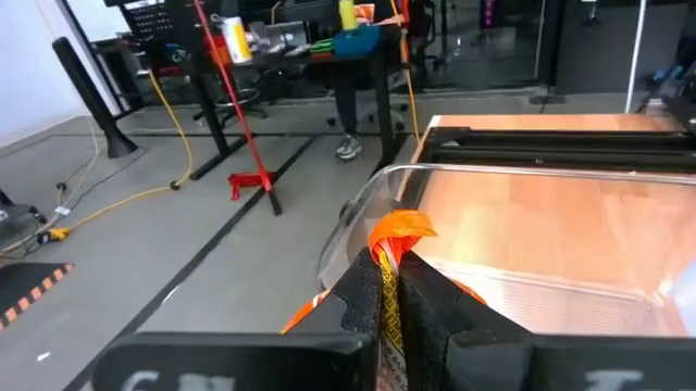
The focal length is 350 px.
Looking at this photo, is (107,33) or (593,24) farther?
(107,33)

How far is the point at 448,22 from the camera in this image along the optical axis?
3.422 m

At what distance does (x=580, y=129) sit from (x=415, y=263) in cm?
53.7

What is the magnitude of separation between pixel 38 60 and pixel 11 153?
3.320 ft

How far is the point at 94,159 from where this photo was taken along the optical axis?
3141 millimetres

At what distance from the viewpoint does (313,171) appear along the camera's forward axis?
7.679 feet

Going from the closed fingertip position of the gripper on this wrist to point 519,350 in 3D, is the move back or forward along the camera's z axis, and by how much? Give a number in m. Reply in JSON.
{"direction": "back", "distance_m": 0.072}

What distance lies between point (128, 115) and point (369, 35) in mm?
3578

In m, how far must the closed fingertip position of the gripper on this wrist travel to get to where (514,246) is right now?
0.286

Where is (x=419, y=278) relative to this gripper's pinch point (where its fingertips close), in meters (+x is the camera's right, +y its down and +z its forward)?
(0.006, -0.001, -0.028)

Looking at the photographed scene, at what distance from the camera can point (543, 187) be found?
42.3 centimetres

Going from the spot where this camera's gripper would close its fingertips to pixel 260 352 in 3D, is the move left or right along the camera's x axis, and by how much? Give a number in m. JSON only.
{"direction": "left", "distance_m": 0.019}

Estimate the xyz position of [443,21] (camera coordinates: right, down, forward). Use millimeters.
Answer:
(908, -1757, 3449)

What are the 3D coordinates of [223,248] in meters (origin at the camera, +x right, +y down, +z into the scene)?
(-0.651, 0.251, 1.792)

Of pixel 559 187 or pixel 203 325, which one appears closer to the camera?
pixel 559 187

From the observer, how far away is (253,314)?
4.615 ft

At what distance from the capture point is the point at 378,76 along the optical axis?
1913 millimetres

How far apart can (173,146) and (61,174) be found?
0.928 metres

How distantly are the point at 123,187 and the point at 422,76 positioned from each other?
9.394ft

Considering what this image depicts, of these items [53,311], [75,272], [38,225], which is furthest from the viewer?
[38,225]

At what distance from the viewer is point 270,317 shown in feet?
4.518

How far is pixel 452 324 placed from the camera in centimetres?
6.1

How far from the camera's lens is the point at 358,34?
1682mm

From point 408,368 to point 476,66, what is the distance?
3.822 meters

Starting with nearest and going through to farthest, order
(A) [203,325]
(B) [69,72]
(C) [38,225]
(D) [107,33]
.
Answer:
1. (A) [203,325]
2. (C) [38,225]
3. (B) [69,72]
4. (D) [107,33]

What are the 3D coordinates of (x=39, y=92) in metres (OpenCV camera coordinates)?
(-3.235, -1.105, 3.617)

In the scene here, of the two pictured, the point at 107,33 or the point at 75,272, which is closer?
the point at 75,272
